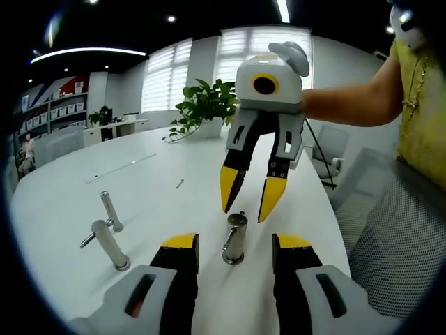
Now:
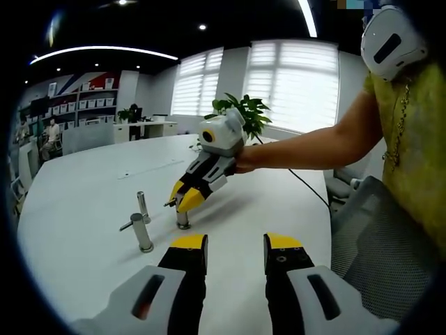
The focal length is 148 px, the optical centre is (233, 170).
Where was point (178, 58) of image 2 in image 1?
[147, 54]
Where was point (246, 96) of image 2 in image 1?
[218, 81]
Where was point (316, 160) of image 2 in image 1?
moved
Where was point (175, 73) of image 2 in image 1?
[143, 69]
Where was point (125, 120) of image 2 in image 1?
[96, 123]
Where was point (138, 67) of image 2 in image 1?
[106, 67]
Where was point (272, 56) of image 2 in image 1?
[242, 43]
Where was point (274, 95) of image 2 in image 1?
hidden
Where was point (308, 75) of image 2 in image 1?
hidden
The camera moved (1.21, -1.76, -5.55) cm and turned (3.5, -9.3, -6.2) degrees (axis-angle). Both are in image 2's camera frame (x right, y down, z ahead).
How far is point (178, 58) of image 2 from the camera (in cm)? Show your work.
Same point in image 1: (147, 54)
Lens distortion: too large to triangulate
Estimated depth ~ 322.7 cm
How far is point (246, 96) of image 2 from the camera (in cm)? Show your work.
Same point in image 1: (218, 81)
Lens distortion: too large to triangulate
Estimated depth ~ 84.2 cm
